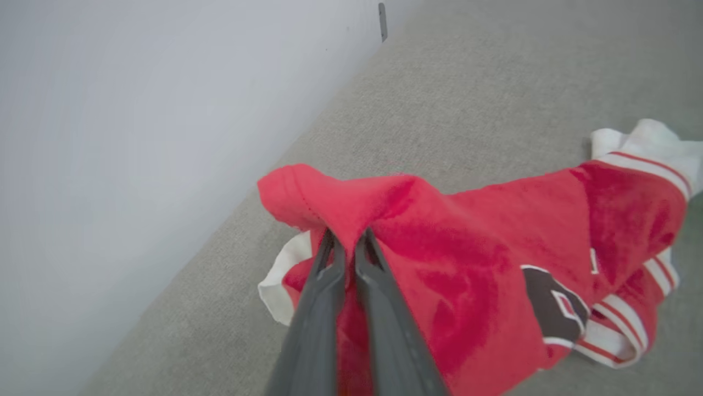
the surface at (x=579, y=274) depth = 16 cm.
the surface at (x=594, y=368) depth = 17 cm.
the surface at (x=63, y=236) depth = 30 cm.
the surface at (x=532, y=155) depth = 25 cm.
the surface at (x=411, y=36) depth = 39 cm.
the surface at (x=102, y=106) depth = 28 cm.
